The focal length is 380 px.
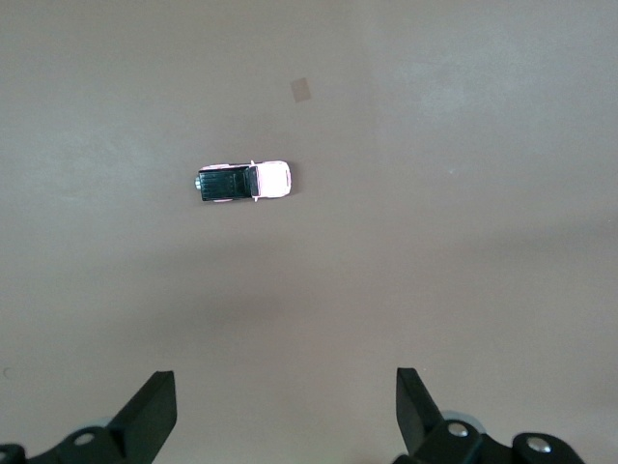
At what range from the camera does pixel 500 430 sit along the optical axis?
62.4 centimetres

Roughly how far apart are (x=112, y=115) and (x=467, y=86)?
0.506 meters

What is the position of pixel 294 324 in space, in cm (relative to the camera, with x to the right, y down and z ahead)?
(-2.9, 14.0, 59.8)

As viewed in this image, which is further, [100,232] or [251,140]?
[100,232]

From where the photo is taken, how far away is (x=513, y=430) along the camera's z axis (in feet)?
2.042

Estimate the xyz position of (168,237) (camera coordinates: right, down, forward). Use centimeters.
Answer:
(-22.1, 0.2, 57.6)

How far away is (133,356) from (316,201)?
0.400m

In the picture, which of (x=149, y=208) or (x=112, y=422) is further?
(x=149, y=208)

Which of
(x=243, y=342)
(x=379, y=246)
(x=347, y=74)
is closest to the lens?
(x=347, y=74)

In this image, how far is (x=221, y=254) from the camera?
57.9 cm

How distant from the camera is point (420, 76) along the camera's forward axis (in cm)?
51.2

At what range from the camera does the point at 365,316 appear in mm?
590

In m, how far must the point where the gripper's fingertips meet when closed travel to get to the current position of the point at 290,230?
0.409

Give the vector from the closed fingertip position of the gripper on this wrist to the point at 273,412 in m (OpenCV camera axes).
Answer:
(-0.055, 0.237, 0.469)

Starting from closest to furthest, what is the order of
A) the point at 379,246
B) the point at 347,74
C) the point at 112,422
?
the point at 112,422 < the point at 347,74 < the point at 379,246

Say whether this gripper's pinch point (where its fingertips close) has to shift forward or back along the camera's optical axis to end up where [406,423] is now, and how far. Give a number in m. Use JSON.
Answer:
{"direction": "back", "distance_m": 0.033}

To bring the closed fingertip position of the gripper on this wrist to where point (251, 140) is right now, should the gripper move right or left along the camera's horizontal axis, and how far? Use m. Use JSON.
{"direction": "left", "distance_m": 0.077}

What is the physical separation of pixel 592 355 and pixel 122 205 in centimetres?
77.1

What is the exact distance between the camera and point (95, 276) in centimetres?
59.4

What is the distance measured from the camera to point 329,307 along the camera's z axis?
58.9 cm

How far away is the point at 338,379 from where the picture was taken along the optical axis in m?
0.615

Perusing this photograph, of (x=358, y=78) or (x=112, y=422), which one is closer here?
(x=112, y=422)

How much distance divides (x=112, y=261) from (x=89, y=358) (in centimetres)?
18.0

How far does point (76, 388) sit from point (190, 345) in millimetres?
222

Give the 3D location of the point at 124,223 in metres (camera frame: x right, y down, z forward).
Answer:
(-0.289, -0.019, 0.574)

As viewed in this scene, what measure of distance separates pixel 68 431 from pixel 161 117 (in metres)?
0.570

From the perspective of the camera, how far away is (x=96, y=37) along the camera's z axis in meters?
0.518
